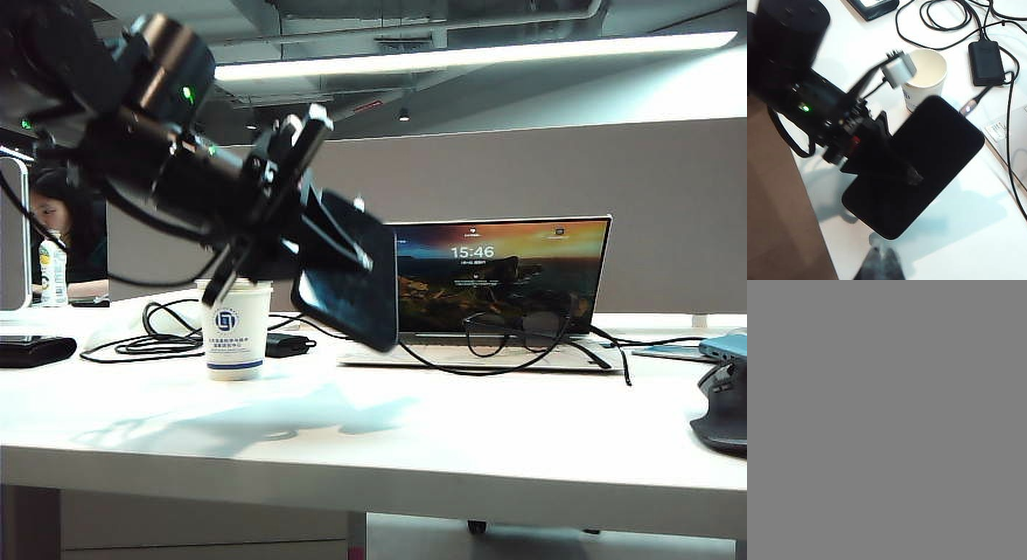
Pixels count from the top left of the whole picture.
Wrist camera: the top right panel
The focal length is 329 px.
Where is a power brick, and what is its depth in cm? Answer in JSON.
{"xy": [986, 61], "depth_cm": 57.3}
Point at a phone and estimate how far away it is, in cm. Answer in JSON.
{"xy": [918, 162], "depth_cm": 37.1}
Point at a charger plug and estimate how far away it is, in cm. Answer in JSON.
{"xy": [967, 105], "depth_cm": 51.0}
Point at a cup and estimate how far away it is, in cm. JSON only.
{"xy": [922, 79], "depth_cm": 47.8}
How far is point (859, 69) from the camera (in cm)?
60.1
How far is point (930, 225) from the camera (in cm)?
43.8
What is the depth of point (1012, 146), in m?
0.493
